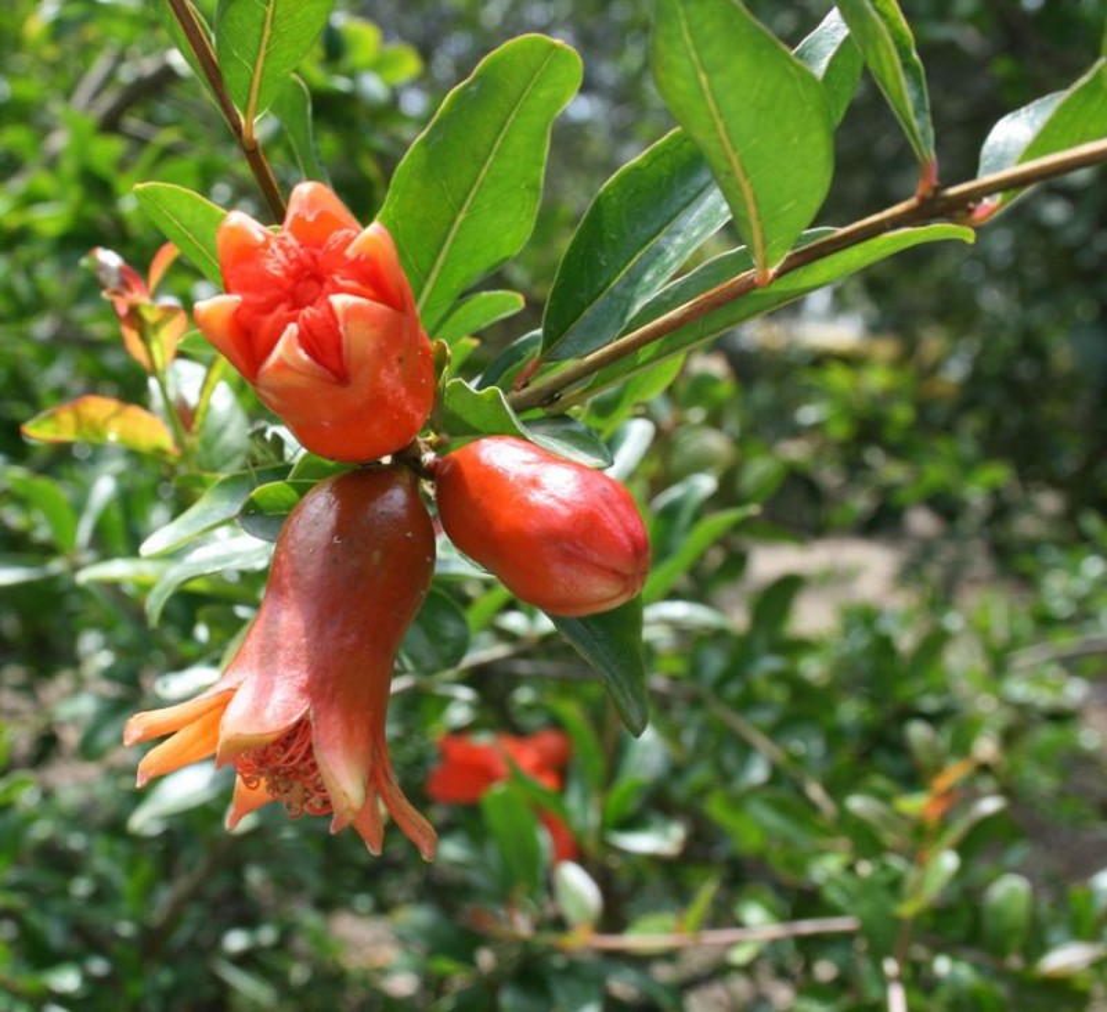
How far should the jaws open to grab the thin twig at (720, 936)?
about 3 mm

Give me the width of the red unripe fruit, please.
about 15 mm

What does the leaf midrib at (479, 184) measure across?
about 1 mm

What does the red pomegranate flower at (317, 663) measure lengthwise?
about 43 mm

